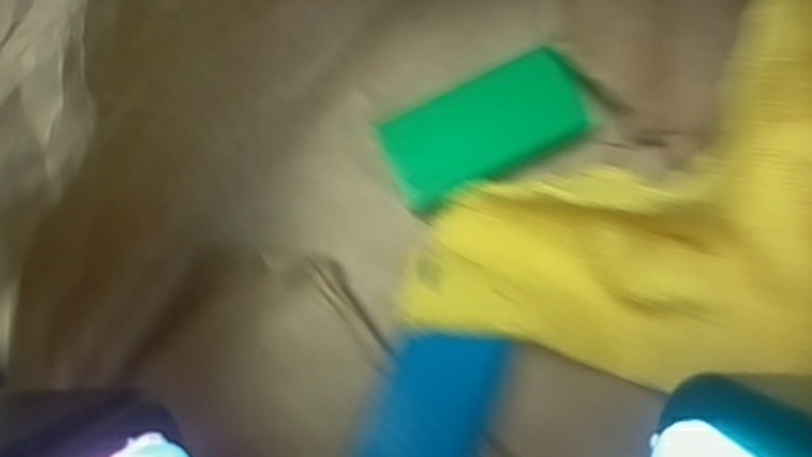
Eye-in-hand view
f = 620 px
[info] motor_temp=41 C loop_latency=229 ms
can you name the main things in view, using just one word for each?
blocks, cloth, gripper
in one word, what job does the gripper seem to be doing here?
picking
How wide does the green block seen at column 486, row 125 measure?
3.1 cm.
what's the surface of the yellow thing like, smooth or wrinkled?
it's wrinkled, with soft folds running through it.
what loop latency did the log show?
229 ms
How long is the green block seen at column 486, row 125 physically?
6.5 cm.
